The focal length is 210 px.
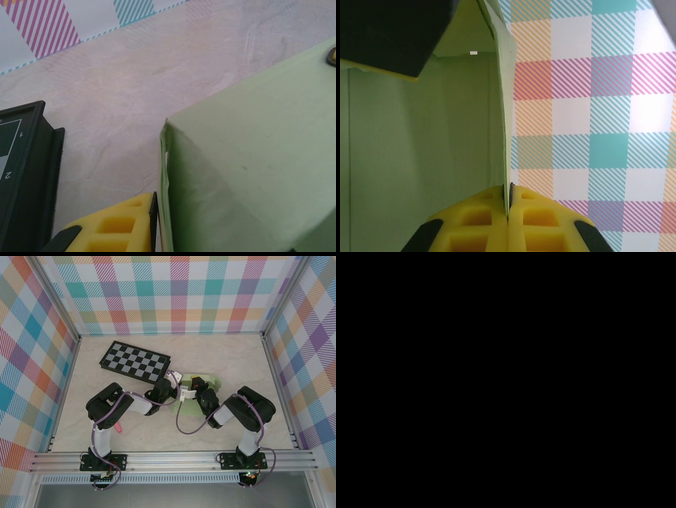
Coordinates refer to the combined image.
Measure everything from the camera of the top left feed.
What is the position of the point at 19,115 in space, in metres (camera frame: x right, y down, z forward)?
(-0.133, -0.010, 0.187)

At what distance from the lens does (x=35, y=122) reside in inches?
6.99

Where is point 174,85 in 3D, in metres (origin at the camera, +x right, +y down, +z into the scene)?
(0.011, -0.050, 0.253)

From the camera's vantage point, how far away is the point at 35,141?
0.17 meters

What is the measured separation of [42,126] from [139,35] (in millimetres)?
244

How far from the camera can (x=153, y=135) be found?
0.669 ft

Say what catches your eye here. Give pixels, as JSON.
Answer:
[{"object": "box", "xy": [252, 158]}]

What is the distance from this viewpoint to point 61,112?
24.7 cm

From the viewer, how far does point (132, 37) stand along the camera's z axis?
0.36m

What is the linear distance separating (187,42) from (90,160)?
23.4 cm

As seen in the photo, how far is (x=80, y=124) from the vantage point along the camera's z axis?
0.23 meters

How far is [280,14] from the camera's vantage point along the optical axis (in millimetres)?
346

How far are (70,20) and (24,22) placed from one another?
0.07 meters

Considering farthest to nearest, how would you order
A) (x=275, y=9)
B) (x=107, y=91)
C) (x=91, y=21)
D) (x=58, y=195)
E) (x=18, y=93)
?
(x=91, y=21), (x=275, y=9), (x=18, y=93), (x=107, y=91), (x=58, y=195)

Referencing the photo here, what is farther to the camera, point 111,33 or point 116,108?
point 111,33

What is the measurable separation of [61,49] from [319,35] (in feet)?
1.40

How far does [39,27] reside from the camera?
0.35 metres

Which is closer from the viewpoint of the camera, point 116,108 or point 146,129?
point 146,129
